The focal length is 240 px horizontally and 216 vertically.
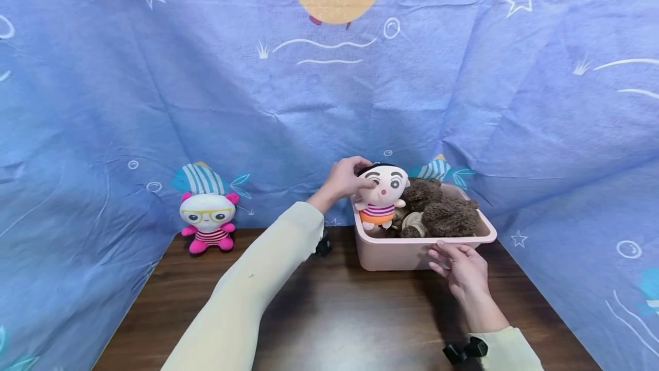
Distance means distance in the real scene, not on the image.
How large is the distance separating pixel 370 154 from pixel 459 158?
0.236 meters

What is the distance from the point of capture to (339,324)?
1.742 ft

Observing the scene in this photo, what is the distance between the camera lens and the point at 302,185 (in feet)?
2.110

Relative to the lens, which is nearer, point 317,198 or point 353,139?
point 317,198

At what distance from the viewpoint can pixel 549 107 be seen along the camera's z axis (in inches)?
16.02

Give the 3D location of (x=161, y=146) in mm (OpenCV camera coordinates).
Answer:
(-388, -101, 553)

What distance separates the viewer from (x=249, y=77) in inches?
17.11

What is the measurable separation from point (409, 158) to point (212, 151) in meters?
0.482

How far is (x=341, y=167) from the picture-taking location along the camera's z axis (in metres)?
0.488

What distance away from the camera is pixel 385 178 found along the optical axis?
0.523 meters

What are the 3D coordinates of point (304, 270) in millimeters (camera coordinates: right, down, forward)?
(-67, 249, 635)

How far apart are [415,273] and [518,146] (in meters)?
0.410

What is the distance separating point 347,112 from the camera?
529mm

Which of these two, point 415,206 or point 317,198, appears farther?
point 415,206

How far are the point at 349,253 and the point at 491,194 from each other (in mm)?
408

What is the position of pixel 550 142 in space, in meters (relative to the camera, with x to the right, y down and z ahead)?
(0.387, -0.084, 0.418)

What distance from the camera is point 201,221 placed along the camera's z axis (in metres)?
0.618

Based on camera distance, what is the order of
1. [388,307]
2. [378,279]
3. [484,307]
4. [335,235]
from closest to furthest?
[484,307] → [388,307] → [378,279] → [335,235]

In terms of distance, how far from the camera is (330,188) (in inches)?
17.73

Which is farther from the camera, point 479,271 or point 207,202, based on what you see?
point 207,202

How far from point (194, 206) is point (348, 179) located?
16.05 inches

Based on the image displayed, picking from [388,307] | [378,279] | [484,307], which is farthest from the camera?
[378,279]

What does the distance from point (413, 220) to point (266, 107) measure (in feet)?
1.470
